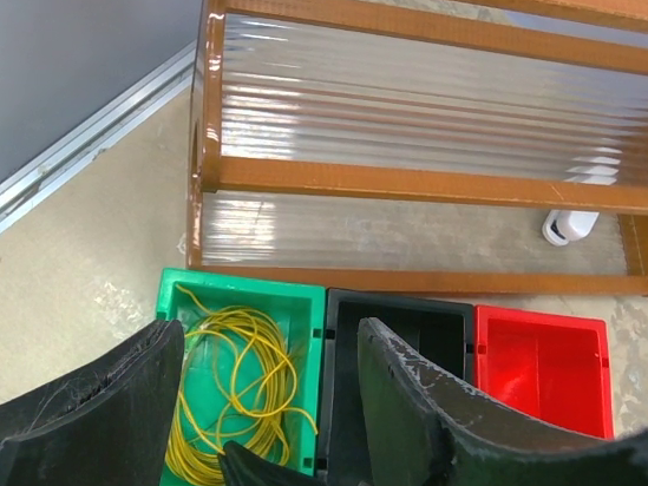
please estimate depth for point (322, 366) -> 365 mm.
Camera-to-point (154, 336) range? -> 119 mm.
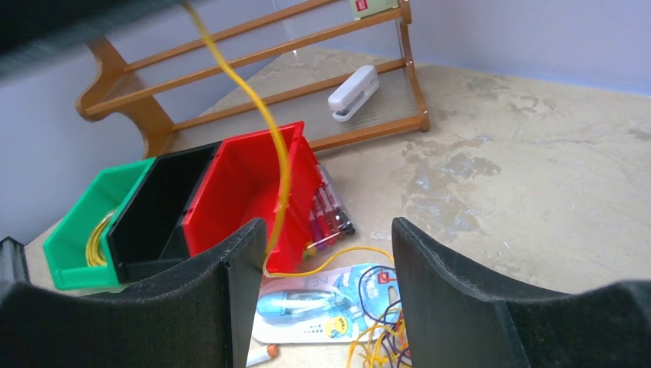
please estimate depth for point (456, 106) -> 486 mm.
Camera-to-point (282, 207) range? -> 323 mm.
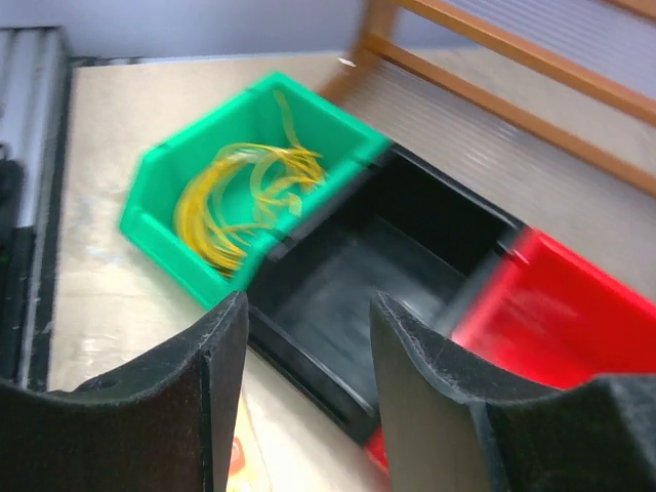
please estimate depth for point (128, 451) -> 54 mm.
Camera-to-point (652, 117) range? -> 278 mm.
